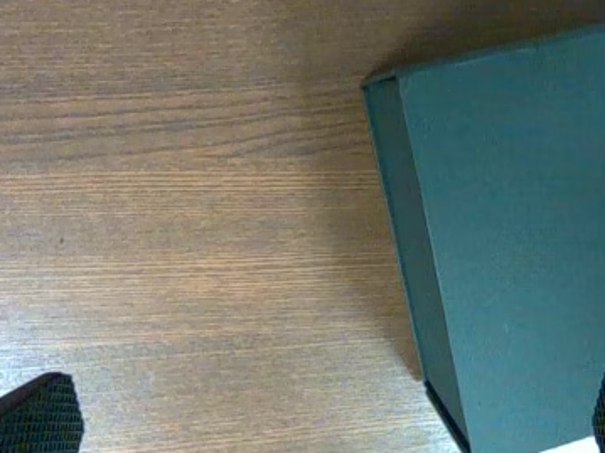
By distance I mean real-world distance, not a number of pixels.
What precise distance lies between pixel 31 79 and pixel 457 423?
0.898 feet

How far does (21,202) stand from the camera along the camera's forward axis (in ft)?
0.959

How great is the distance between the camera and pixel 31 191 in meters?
0.291

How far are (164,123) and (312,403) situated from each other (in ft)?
0.589

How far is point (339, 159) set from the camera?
29.8 centimetres

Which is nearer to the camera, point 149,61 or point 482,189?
point 482,189

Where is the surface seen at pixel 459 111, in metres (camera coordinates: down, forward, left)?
(-0.046, 0.214, -0.063)

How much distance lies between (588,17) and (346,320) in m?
0.220

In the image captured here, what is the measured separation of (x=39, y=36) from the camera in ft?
0.908

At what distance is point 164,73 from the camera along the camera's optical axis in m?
0.284

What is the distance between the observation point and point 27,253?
298 millimetres

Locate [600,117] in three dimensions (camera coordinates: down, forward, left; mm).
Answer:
(-46, 217, -124)

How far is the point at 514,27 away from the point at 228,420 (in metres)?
0.275

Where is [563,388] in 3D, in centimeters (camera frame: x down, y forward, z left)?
(7.3, 23.9, -11.7)

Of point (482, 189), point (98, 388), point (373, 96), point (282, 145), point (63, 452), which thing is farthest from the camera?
point (98, 388)

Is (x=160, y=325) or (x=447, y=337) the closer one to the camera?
(x=447, y=337)

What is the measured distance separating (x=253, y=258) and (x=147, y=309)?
0.210 ft

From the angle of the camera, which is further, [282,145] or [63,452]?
[282,145]

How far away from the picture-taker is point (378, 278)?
1.027ft

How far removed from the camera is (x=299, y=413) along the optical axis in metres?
0.326

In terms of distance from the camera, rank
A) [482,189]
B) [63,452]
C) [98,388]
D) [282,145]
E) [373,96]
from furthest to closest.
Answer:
[98,388] → [282,145] → [373,96] → [482,189] → [63,452]

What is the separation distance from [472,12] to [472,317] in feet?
0.546

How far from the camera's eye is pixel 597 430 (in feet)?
0.308
